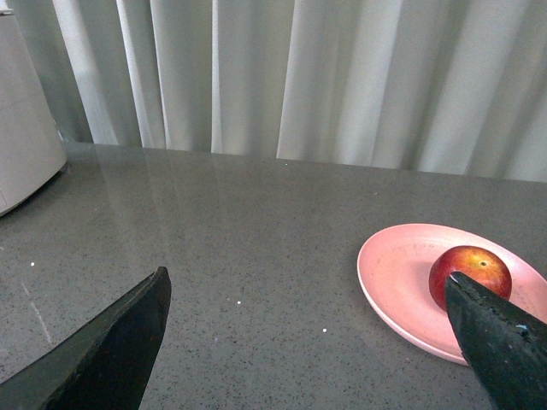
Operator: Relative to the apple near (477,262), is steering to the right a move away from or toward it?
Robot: toward
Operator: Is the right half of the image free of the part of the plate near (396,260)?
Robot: no
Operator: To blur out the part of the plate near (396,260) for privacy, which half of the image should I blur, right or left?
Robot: right
